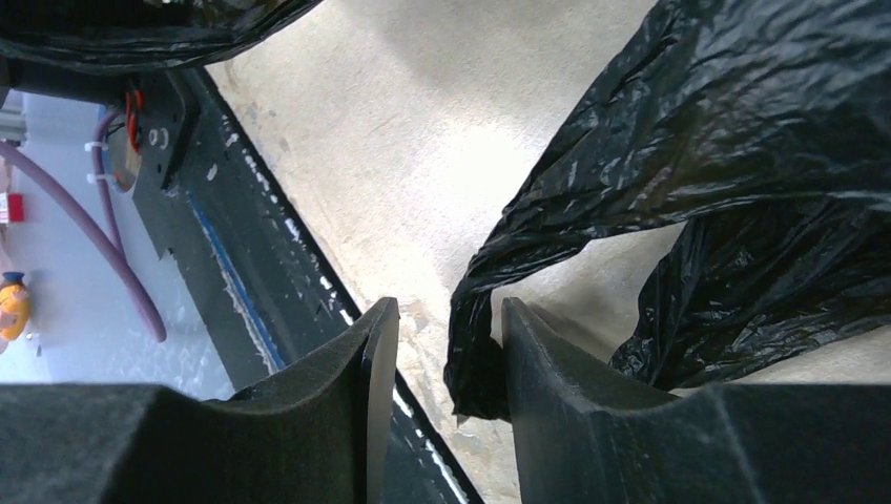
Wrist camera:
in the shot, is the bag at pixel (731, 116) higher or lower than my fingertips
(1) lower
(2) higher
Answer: (2)
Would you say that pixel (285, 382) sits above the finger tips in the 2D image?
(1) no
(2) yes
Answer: (1)
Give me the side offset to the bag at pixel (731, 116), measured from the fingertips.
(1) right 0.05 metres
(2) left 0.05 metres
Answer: (1)
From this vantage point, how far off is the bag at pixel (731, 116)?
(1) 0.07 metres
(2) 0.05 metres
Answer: (1)
